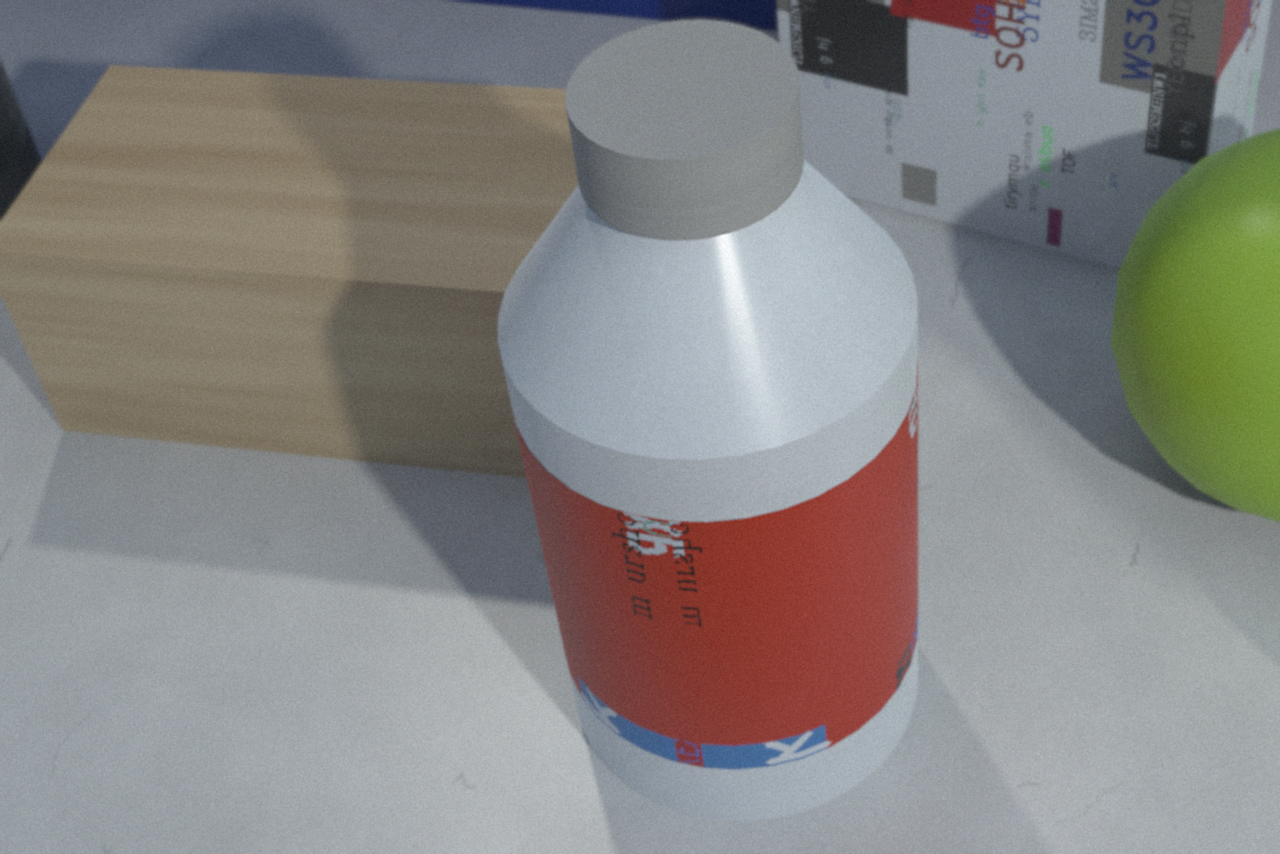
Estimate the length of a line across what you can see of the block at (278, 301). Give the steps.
Physical size ≈ 7.6 cm
Opposite edges: (263, 450), (302, 75)
Apparent size = √((302 − 263)² + (450 − 75)²) = 377 px
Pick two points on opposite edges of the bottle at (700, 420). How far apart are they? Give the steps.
Physical size ≈ 5.7 cm
Opposite edges: (515, 421), (917, 419)
Apparent size = √((917 − 515)² + (421 − 419)²) = 402 px
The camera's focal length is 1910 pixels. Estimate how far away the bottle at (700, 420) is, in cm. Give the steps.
Distance from the camera = focal length × physical size ÷ apparent size = 1910 × 5.7 ÷ 402 = 27.1 cm
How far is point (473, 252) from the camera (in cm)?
34.4
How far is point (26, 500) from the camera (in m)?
0.38
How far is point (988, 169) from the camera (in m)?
0.39
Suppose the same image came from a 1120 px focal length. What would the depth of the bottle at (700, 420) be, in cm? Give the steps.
Distance from the camera = focal length × physical size ÷ apparent size = 1120 × 5.7 ÷ 402 = 15.9 cm
